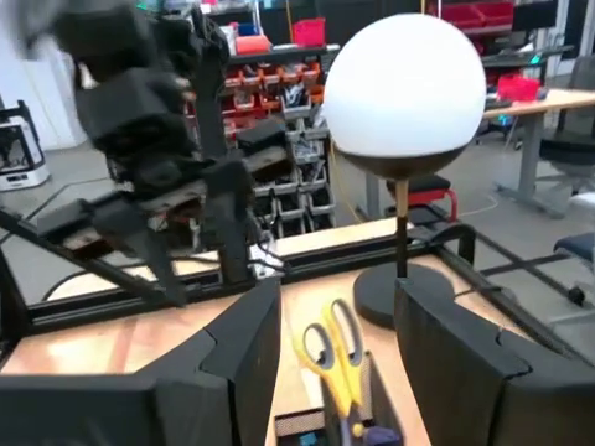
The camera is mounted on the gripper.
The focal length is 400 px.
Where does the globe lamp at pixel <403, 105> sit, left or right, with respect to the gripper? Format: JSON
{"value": "right"}
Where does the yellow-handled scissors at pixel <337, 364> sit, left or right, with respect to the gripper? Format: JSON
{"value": "right"}
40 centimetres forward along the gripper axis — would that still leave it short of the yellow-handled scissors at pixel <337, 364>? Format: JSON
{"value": false}
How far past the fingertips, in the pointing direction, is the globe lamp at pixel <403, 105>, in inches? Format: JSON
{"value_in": 14.2}
